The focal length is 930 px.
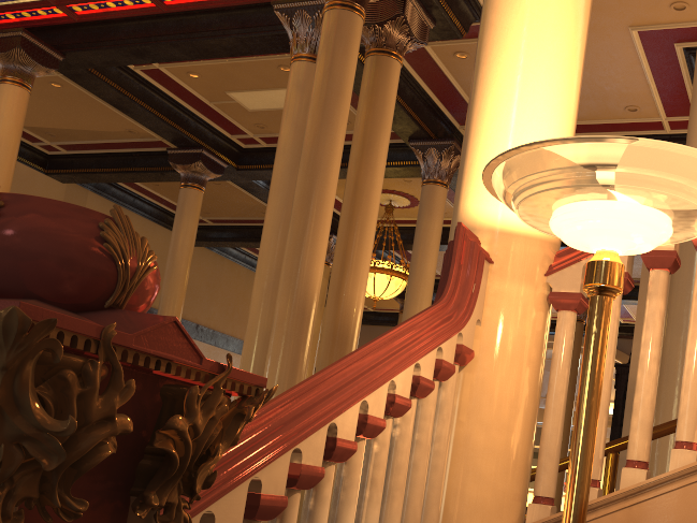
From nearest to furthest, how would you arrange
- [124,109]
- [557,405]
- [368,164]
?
[557,405] → [368,164] → [124,109]

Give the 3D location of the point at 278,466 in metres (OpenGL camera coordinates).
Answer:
(-0.13, -0.39, -1.76)

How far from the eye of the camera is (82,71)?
12.2 meters

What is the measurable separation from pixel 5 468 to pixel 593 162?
1.22m

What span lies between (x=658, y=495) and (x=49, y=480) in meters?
1.88

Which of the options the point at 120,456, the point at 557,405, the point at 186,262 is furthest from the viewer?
the point at 186,262

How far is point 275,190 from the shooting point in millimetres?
9231

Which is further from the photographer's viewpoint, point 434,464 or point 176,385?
point 434,464

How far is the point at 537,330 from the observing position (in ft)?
9.04

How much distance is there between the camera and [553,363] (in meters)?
2.74

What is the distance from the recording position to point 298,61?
9.53 m

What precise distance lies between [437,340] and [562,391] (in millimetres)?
520

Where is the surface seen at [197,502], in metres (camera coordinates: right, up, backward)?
(-0.25, -0.40, -1.54)

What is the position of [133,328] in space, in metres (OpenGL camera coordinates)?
(-0.26, -0.08, -1.14)

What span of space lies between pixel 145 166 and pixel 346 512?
46.9 ft

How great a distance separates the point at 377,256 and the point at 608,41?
32.2 feet

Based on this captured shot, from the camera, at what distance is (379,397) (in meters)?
2.14

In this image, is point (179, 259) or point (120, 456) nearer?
point (120, 456)

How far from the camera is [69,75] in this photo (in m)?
12.4

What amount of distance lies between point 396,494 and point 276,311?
5611 millimetres

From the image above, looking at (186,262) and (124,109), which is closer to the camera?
(124,109)

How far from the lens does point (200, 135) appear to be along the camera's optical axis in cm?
1411

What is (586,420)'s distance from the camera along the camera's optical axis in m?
1.88
